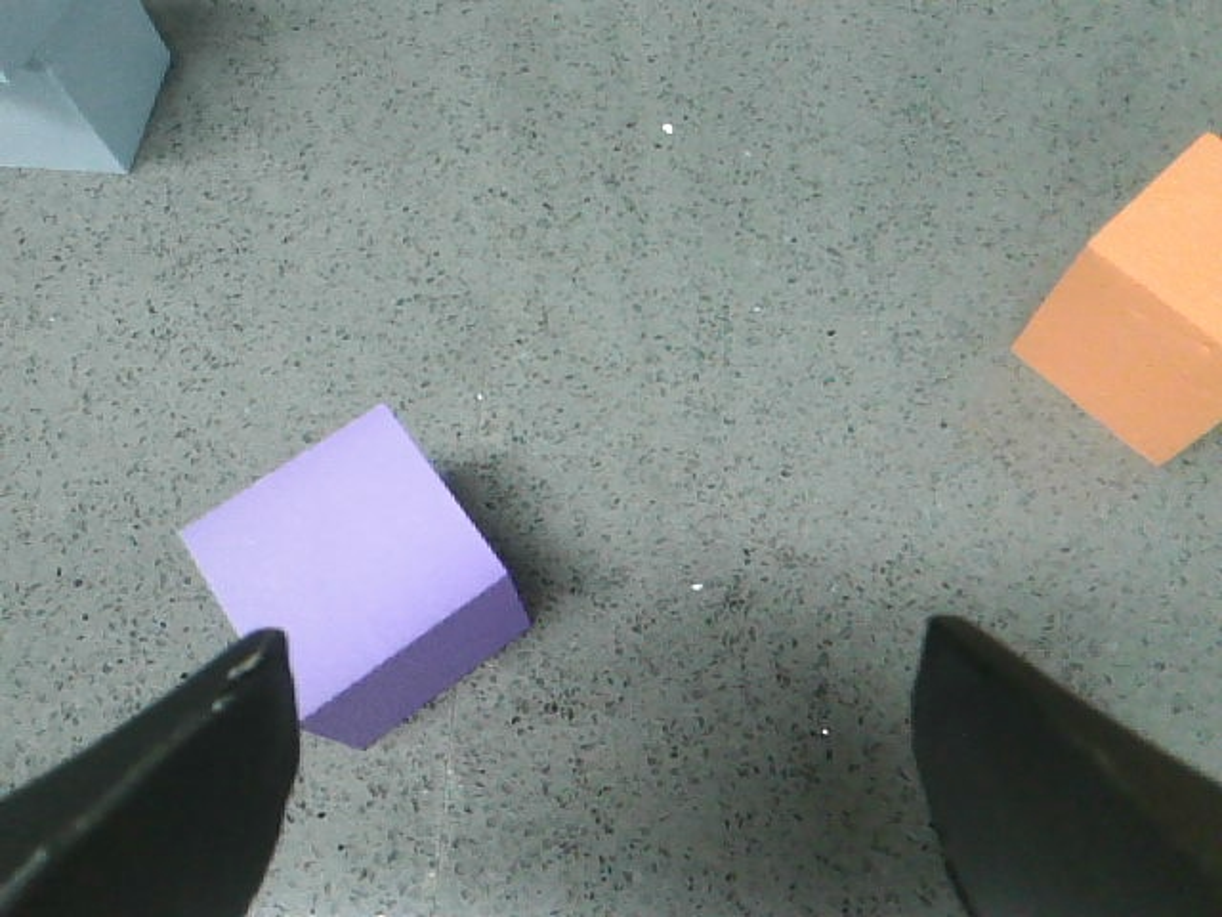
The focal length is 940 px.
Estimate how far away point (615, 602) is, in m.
0.289
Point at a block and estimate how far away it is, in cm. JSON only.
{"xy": [350, 553], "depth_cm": 23.6}
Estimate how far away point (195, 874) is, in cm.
9.0
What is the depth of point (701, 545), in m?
0.296
